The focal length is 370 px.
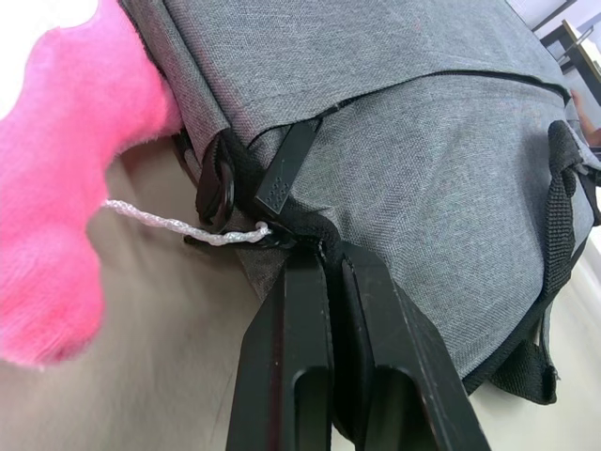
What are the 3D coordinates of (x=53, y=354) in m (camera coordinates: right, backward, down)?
(-0.048, -0.072, 0.025)

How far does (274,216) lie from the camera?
8.6 cm

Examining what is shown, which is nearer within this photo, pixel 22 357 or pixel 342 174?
pixel 22 357

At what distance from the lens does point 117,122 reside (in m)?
0.096

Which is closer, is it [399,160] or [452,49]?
[399,160]

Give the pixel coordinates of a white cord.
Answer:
(179, 225)

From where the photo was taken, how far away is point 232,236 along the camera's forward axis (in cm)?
9.1

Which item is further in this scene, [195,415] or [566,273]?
[566,273]

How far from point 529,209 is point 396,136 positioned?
2.78 inches

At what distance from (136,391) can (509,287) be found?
0.117 m

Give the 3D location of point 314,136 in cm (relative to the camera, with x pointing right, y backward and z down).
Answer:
(0.4, -9.8, -2.4)

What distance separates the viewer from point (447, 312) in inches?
4.01

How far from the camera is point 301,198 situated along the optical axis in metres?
0.095

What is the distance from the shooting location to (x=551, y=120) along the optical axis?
18.5 cm

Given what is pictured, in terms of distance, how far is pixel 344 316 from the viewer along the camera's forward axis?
0.069 metres

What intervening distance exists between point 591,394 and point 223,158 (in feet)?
0.971

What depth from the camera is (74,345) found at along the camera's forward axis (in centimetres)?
7.6

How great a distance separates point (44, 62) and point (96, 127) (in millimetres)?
16
